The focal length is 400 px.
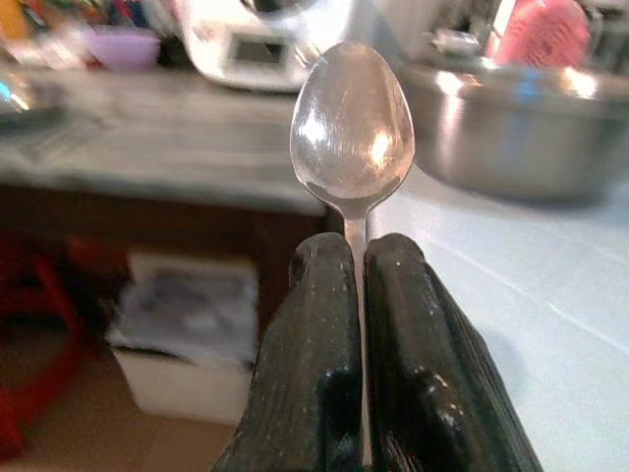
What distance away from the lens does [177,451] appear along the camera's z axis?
869 mm

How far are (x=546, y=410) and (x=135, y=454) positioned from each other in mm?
933

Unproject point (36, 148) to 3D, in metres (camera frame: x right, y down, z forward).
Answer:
(-0.278, -0.084, 0.397)

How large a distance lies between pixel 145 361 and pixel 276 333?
0.89 metres

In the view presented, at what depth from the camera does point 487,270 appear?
0.880 feet

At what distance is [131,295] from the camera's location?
35.19 inches

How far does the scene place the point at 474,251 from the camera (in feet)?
0.95

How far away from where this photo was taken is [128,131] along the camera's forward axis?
46.9 centimetres

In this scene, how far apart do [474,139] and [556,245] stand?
0.380 ft

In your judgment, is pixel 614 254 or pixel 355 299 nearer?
pixel 355 299

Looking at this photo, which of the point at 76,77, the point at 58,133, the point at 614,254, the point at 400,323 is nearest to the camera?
the point at 400,323

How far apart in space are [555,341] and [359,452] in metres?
0.19

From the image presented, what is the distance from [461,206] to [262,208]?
18.4 cm

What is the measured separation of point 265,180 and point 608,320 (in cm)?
27.6

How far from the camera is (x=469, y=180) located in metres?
0.38

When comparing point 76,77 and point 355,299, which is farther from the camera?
point 76,77

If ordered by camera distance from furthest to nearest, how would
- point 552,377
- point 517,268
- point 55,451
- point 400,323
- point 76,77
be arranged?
point 55,451 → point 76,77 → point 517,268 → point 552,377 → point 400,323

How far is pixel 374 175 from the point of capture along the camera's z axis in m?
0.12

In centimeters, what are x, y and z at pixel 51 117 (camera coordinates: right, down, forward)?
(-30.7, -13.5, 46.3)

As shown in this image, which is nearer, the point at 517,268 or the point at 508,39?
the point at 517,268

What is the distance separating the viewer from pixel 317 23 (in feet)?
2.29

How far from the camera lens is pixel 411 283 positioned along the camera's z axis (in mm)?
72

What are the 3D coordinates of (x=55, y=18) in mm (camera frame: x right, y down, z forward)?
(-538, -450, 827)
